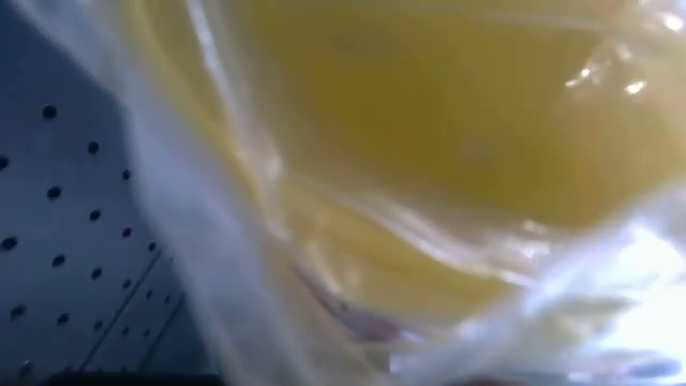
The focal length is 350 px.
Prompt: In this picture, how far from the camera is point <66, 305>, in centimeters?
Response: It's roughly 17.4 cm from the lens.

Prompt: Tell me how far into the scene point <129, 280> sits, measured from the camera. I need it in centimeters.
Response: 20.9 cm.

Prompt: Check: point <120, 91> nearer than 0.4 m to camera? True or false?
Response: true

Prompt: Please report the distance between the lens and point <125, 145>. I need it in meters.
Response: Looks like 0.174 m.

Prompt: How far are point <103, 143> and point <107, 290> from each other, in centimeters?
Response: They're about 8.6 cm apart.

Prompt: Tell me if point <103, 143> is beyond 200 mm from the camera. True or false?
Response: false

